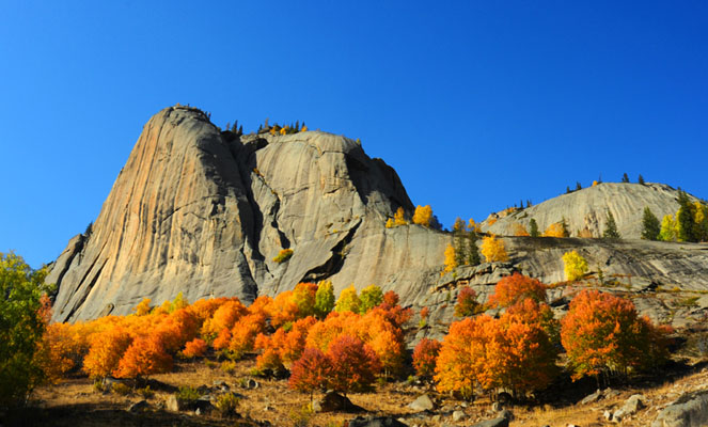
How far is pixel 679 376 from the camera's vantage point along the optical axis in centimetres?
3938

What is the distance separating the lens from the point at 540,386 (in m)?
40.3

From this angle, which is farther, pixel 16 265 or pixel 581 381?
pixel 581 381

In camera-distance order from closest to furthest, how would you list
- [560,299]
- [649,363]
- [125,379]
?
[649,363] < [125,379] < [560,299]

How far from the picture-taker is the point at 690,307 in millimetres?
56625

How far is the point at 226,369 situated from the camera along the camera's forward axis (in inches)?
2388

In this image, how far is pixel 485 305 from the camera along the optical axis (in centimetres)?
7225

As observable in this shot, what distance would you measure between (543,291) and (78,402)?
57592 mm

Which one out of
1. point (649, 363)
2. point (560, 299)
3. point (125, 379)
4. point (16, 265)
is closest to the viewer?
point (16, 265)

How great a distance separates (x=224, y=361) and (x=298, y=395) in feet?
80.5

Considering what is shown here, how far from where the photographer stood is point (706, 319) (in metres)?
52.1

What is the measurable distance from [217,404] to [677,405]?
96.6ft

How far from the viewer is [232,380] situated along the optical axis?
5388 cm

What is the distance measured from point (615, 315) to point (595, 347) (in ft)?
11.5

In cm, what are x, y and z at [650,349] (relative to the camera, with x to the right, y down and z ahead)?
(2639, 1211, 4253)

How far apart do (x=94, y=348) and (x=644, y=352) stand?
55.1m

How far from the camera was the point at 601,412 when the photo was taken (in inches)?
1259

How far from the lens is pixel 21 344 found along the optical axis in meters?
28.7

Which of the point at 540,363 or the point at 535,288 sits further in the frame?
the point at 535,288

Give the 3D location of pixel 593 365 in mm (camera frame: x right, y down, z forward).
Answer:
(20236, 12873, 40469)

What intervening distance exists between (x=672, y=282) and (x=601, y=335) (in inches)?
1720

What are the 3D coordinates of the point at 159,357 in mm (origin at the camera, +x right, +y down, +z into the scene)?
(-20542, 15181, 50562)

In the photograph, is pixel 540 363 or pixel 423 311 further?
pixel 423 311
